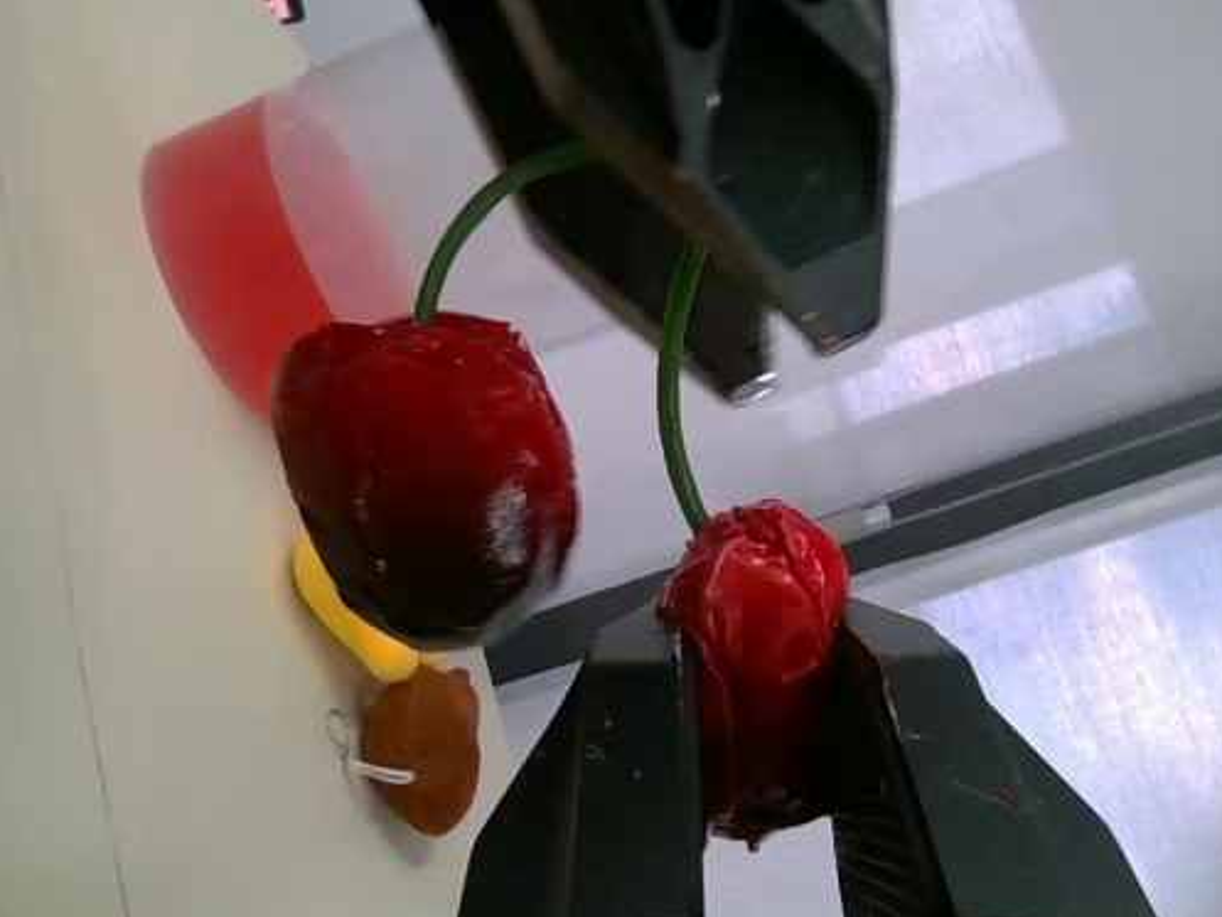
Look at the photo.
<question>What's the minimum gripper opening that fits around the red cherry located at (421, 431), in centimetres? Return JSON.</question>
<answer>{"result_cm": 2.6}</answer>
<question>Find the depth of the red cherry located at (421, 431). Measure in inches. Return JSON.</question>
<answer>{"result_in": 3.2}</answer>
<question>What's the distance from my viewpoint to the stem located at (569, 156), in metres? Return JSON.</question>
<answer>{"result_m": 0.089}</answer>
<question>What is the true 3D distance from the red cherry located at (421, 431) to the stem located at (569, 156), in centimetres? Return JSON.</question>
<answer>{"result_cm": 3.0}</answer>
